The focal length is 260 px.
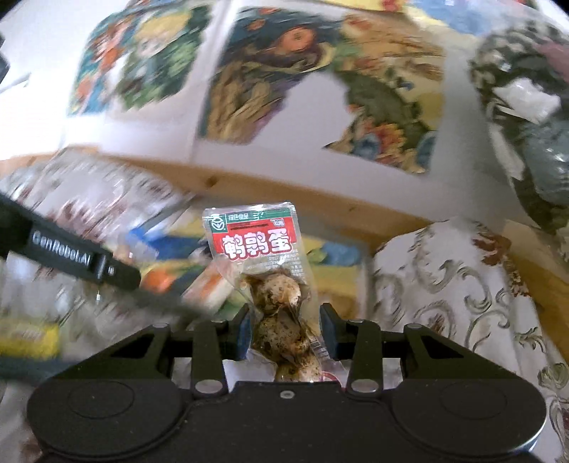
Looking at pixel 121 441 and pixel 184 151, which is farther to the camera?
pixel 184 151

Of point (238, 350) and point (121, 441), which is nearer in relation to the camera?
point (121, 441)

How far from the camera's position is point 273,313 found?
0.136 meters

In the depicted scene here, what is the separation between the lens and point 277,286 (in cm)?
14.4

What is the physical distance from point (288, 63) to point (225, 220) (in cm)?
51.3

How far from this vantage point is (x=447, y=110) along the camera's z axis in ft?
1.539

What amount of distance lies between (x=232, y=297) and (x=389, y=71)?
0.553 metres

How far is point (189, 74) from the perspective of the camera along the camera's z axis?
1.679 feet

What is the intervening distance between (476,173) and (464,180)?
4.2 centimetres

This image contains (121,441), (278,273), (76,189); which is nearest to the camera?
(121,441)

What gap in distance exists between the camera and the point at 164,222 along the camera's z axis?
16.95 inches

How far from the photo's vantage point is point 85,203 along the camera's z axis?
0.347 meters

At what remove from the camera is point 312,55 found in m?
0.477

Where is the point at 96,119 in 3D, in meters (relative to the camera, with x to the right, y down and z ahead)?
(-0.561, -0.369, 0.563)

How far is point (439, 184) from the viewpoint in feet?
1.705

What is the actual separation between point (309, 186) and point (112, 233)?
0.394 meters

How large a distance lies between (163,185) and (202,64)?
1.051 feet

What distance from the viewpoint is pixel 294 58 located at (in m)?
0.484

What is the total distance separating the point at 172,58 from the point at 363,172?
0.553 meters

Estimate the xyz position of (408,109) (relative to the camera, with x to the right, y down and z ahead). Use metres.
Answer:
(0.264, -0.298, 0.484)

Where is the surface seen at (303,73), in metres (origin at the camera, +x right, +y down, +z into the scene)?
(0.033, -0.374, 0.493)

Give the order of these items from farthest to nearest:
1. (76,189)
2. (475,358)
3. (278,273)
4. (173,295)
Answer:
(76,189) > (173,295) > (278,273) > (475,358)

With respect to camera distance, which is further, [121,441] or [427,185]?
[427,185]
